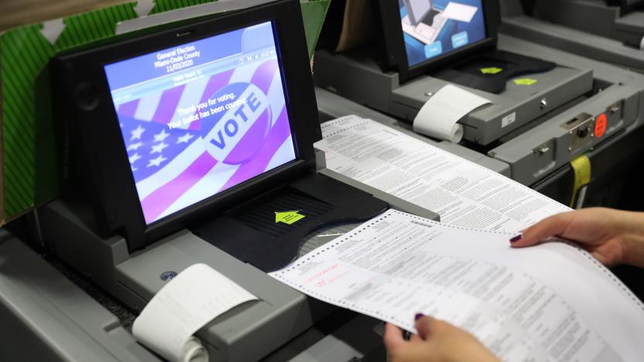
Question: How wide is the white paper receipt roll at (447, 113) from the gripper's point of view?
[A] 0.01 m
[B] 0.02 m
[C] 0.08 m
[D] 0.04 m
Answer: C

